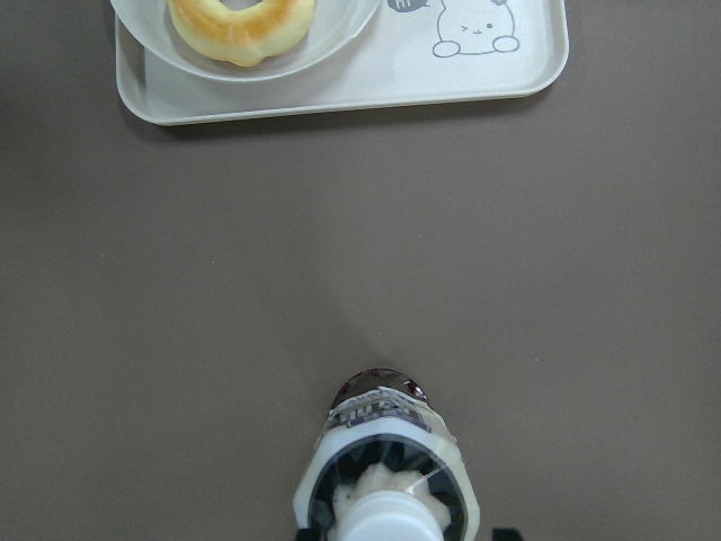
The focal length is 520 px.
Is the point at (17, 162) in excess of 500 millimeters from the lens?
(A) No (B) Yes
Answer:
A
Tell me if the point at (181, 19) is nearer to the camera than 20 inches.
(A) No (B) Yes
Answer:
B
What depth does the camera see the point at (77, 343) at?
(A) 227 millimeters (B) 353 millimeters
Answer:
B
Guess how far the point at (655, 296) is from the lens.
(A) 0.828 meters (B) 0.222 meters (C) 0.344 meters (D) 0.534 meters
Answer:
C
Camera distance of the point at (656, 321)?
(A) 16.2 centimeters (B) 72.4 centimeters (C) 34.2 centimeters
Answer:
C
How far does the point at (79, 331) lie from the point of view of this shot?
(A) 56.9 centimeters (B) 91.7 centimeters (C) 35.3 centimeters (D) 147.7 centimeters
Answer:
C
